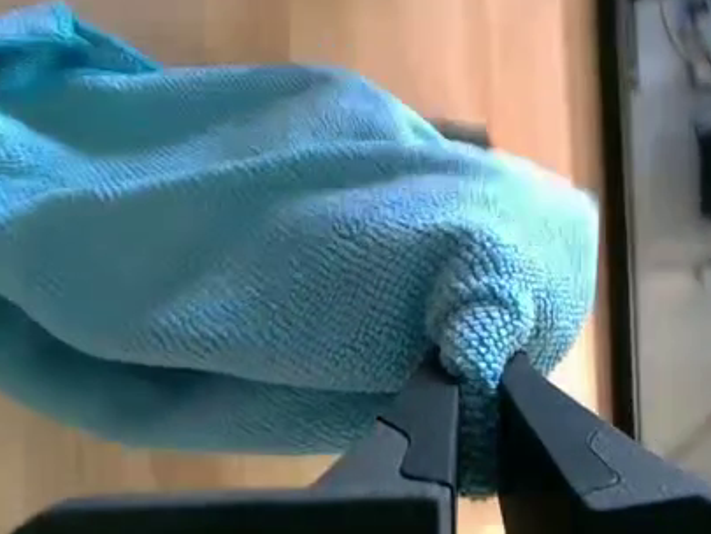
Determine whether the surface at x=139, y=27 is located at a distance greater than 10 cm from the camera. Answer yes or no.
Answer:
yes
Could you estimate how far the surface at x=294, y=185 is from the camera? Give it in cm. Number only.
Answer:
13.5
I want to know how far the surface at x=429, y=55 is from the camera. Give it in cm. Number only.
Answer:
35.8
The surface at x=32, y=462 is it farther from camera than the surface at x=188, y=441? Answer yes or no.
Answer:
yes
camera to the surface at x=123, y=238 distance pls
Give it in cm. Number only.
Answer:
14.6
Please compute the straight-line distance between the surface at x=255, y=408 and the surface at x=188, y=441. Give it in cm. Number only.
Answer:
2.7
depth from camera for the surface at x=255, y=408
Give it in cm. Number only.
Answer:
13.7
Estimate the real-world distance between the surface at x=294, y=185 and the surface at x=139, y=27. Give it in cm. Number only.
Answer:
15.9
